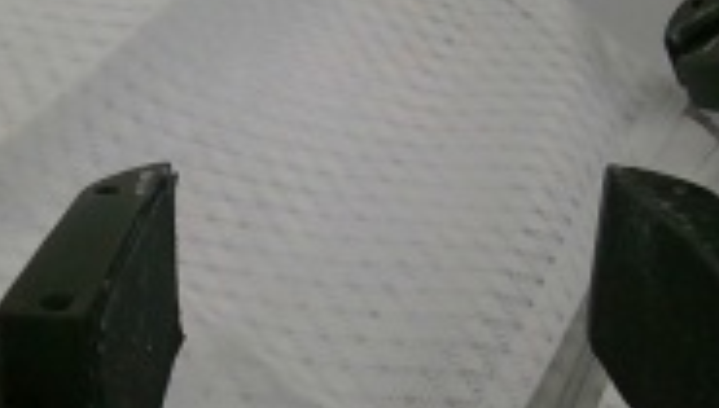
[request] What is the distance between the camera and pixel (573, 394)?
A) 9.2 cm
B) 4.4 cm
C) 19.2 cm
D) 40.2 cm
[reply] C)
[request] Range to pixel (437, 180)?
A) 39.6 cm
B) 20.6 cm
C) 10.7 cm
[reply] B)
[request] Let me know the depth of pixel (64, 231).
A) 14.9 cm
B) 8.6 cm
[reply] B)
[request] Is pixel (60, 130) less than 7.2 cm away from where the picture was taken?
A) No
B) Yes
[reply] A)
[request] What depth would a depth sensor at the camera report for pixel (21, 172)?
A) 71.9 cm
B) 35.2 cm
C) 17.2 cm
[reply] C)
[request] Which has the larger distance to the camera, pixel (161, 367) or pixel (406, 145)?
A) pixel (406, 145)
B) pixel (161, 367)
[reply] A)
